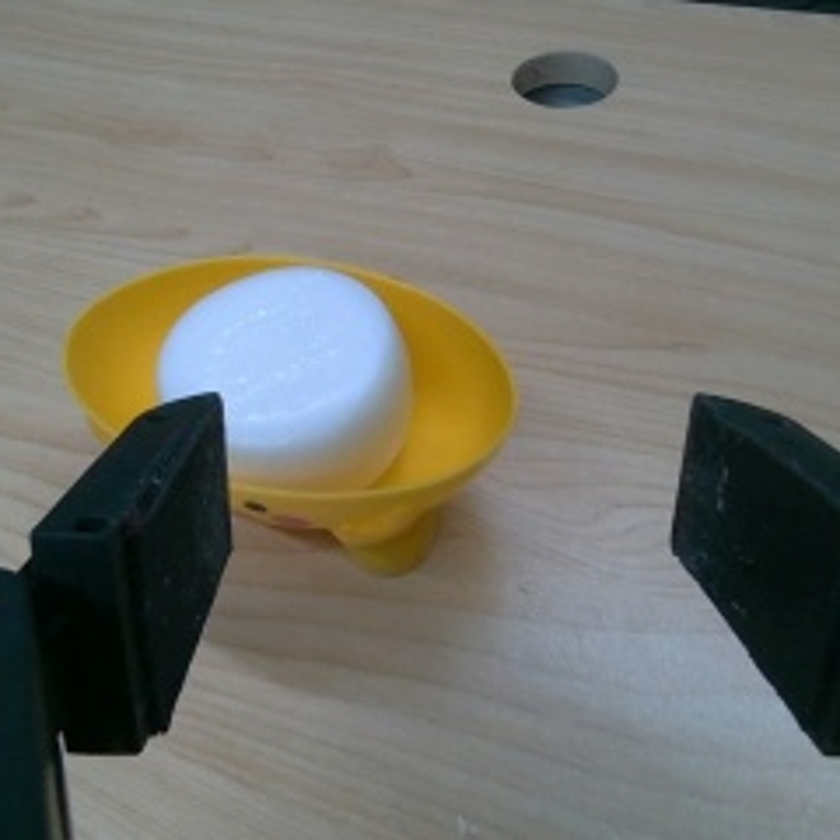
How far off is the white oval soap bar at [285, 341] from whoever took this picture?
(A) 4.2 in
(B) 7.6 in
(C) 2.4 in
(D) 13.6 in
B

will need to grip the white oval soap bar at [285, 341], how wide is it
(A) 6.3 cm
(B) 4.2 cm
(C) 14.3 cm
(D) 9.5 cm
A

